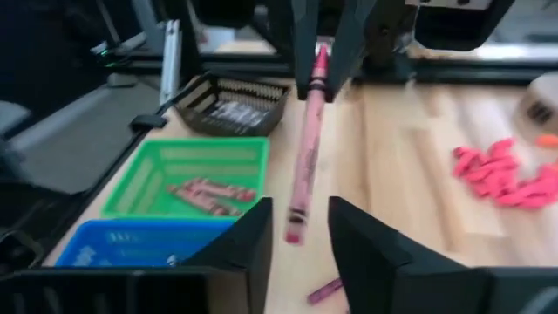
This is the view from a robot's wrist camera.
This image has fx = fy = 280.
<question>Which is closer to where the photo was taken from, the crayon at (307, 144) or point (418, 229)?</question>
<answer>The crayon at (307, 144)</answer>
<question>Between point (445, 133) and point (149, 73), which is at greater depth?</question>
<answer>Point (149, 73)</answer>
<question>4.9 in: is point (51, 230) farther than that from the camera?</question>
<answer>Yes</answer>
